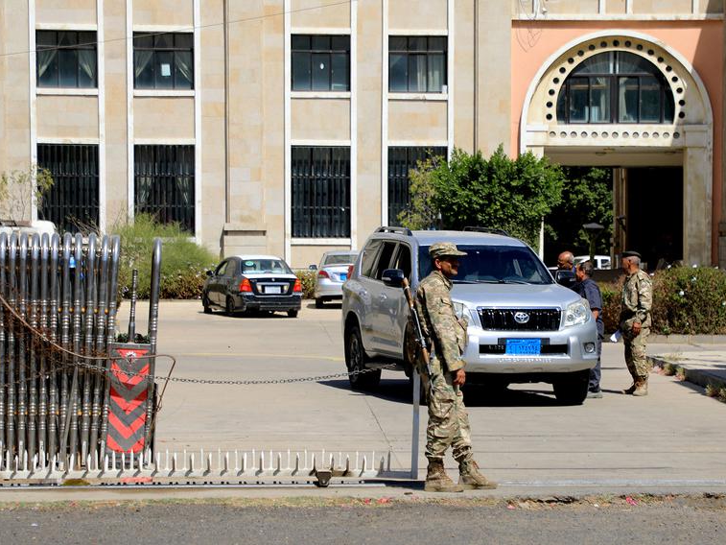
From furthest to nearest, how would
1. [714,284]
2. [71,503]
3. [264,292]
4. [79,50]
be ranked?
[79,50], [264,292], [714,284], [71,503]

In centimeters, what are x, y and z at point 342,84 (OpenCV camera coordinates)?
(-68, -636, 4430)

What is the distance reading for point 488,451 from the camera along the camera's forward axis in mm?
11645

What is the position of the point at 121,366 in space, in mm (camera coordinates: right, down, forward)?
(-1820, 705, 9864)

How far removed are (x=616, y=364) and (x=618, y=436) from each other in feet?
29.1

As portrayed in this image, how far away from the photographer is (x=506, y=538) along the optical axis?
7993 mm

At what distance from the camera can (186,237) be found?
4255cm

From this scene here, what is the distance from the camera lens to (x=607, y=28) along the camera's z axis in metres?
44.0

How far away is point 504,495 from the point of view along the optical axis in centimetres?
929

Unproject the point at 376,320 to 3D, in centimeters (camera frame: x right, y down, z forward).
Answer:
(17, 61, 1644)

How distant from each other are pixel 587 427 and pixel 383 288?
13.0ft

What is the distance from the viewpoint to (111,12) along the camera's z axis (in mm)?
43790

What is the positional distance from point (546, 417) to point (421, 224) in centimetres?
2812

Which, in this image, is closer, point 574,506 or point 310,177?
point 574,506

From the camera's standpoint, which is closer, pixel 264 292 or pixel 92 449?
pixel 92 449

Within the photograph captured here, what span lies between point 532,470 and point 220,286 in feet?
78.8

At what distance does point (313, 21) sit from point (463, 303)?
101ft

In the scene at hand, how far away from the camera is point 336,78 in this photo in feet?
145

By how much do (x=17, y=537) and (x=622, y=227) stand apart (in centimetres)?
5530

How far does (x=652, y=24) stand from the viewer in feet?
144

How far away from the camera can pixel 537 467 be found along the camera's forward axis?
1076 centimetres

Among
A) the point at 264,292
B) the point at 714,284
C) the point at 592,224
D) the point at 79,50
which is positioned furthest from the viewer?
the point at 592,224
